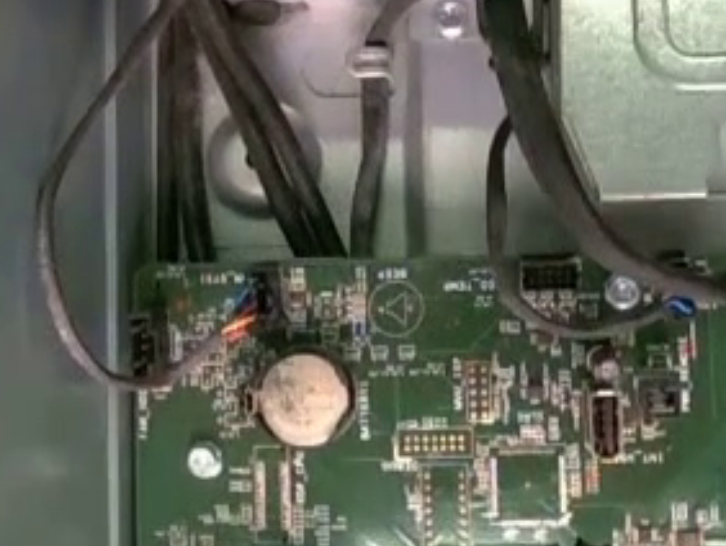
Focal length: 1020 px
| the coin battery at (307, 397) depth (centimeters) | 22.8 |
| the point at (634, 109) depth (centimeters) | 14.3 |
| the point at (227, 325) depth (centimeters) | 21.4 |
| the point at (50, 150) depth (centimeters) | 20.3 |
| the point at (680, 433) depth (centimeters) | 22.3 |
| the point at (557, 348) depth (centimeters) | 22.6 |
